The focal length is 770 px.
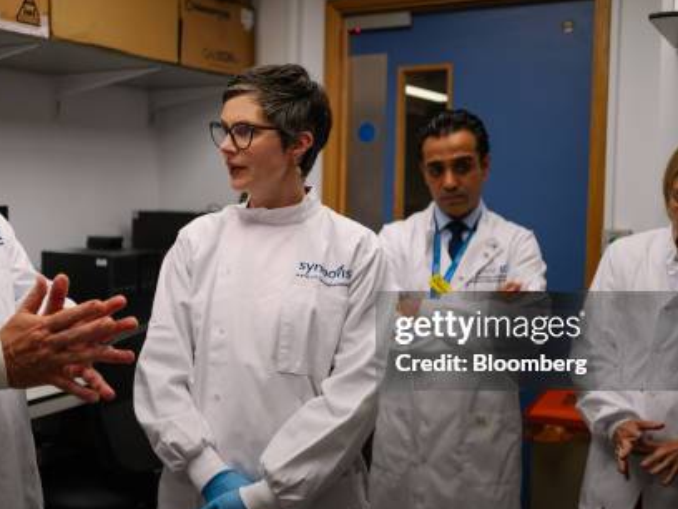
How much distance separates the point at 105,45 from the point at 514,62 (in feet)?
5.00

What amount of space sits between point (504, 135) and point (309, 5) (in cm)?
101

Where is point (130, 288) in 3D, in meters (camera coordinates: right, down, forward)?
(-0.76, 0.12, 2.75)

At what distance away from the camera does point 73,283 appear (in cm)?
273

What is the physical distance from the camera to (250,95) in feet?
4.96

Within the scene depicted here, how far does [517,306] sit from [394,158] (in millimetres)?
1308

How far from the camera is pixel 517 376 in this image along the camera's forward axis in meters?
2.16

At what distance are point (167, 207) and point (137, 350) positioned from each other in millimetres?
1619

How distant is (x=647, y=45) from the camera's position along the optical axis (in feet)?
8.94

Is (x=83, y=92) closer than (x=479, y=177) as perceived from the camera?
No

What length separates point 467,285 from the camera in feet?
6.77

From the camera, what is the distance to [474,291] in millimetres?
2059

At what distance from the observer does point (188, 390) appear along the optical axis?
1.49 metres

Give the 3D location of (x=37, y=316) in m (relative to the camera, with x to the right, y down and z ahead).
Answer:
(-0.47, 0.10, 1.18)

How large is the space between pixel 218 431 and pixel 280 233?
1.33 ft

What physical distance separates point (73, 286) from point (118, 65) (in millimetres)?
849

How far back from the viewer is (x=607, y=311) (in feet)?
6.08

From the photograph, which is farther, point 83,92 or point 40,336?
point 83,92

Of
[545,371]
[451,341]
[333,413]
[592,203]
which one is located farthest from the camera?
[592,203]

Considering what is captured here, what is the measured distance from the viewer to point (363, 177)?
3.27m

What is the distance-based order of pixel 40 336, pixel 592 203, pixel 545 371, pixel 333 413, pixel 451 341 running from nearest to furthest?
pixel 40 336, pixel 333 413, pixel 451 341, pixel 545 371, pixel 592 203

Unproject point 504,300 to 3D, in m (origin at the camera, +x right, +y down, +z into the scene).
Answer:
(0.42, 0.12, 2.03)
